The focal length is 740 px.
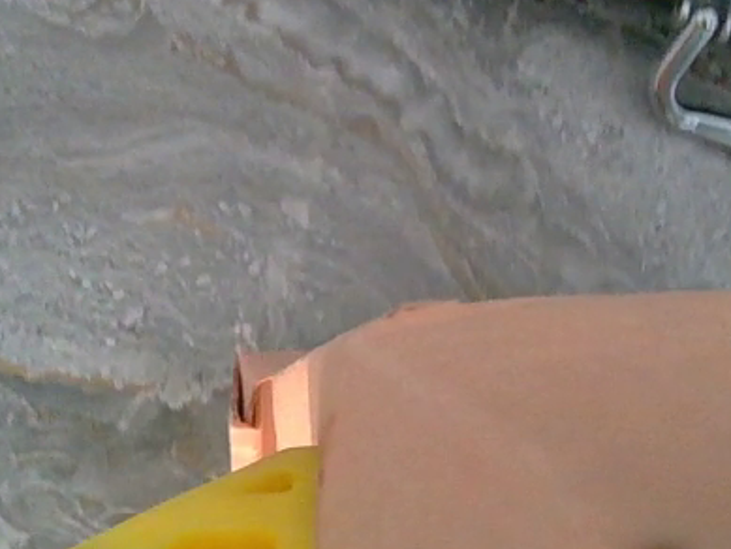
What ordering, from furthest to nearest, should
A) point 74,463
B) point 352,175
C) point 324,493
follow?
point 352,175 > point 74,463 > point 324,493

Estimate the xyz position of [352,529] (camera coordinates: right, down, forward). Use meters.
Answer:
(-0.001, 0.024, 0.071)

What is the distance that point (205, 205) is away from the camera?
216 millimetres

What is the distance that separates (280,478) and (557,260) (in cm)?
17.6

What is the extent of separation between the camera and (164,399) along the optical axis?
0.210 m

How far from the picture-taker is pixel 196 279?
21.4cm

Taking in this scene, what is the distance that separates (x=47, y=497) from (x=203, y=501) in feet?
0.487

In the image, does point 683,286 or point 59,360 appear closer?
point 59,360

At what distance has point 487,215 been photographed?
23.7 centimetres

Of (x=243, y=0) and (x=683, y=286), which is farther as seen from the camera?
(x=683, y=286)

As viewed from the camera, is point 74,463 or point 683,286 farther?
point 683,286

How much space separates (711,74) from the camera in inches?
10.26

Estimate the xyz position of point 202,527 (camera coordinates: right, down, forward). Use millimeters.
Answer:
(-16, 24, 72)

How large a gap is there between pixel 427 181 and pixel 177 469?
0.114m

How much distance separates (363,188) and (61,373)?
0.103 m

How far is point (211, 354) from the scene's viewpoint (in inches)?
8.43

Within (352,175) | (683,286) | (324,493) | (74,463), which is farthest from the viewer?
(683,286)

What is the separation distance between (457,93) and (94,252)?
123 mm

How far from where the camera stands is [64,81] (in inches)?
8.21

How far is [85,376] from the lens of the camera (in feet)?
0.674

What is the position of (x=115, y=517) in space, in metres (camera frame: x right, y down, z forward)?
(-0.069, 0.067, 0.205)

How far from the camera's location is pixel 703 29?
0.226m

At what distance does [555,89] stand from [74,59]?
0.506ft
